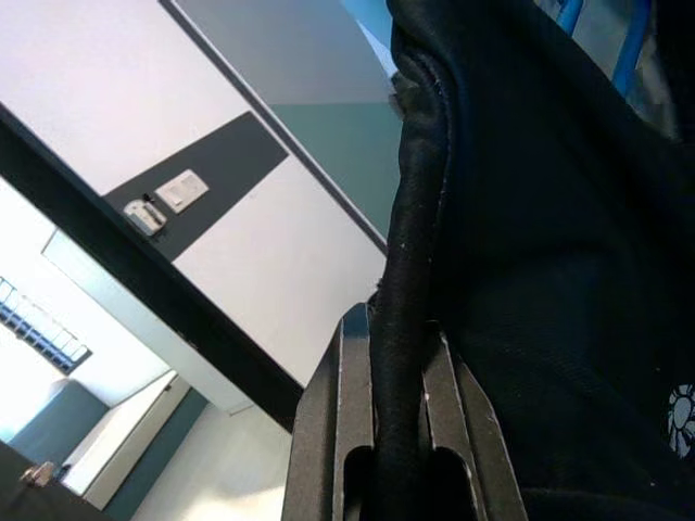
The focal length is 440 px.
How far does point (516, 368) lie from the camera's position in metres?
0.094

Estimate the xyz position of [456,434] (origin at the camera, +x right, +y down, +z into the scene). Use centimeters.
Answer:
(1.6, 2.6, 6.6)

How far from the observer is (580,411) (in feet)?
0.297

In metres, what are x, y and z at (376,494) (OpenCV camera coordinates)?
(0.004, 0.035, 0.065)

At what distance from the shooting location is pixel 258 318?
1.087 meters

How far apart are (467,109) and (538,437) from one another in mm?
71

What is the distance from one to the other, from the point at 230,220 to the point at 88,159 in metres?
0.350

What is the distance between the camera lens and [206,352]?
1.067 m

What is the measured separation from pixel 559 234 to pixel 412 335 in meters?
0.058

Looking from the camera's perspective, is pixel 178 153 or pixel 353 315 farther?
pixel 178 153

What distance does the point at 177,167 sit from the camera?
3.693 feet

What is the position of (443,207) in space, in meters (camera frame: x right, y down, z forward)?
(0.019, -0.010, 0.090)

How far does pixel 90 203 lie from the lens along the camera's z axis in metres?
0.943

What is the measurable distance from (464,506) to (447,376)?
2.1 cm

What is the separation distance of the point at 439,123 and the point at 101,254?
1069mm

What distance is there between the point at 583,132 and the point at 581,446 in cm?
8.2

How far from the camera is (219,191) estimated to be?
1.189 m

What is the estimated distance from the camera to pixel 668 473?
0.096 metres

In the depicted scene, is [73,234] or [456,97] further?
[73,234]

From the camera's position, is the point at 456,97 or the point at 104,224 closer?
the point at 456,97

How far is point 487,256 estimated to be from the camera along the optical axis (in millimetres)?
102

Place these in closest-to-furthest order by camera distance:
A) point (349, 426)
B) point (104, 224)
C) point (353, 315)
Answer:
point (349, 426), point (353, 315), point (104, 224)

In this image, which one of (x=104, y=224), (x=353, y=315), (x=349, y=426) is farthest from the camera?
(x=104, y=224)
